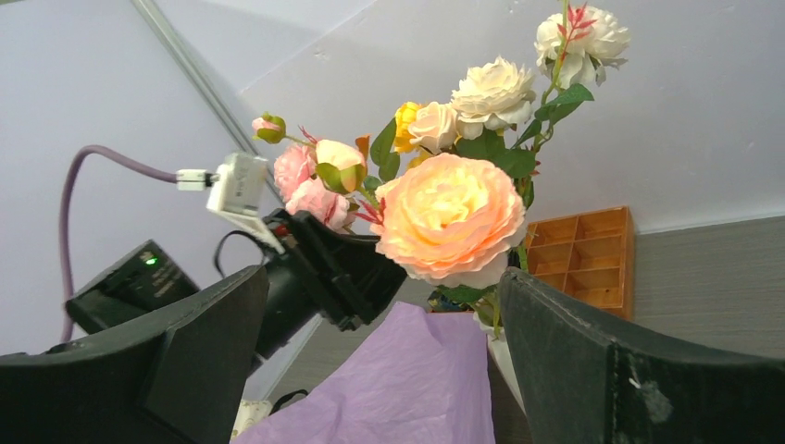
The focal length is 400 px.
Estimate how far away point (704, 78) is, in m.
0.577
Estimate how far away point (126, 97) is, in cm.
87.0
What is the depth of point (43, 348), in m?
0.709
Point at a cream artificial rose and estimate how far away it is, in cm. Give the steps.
Location: (494, 96)
Edge pixels: (453, 108), (532, 82)
Span in pixels = √((532 − 453)² + (108 − 82)²) = 83 px
Physical span ≈ 6.3 cm
Depth = focal length × physical span ÷ span in pixels = 400 × 6.3 ÷ 83 = 30.4 cm
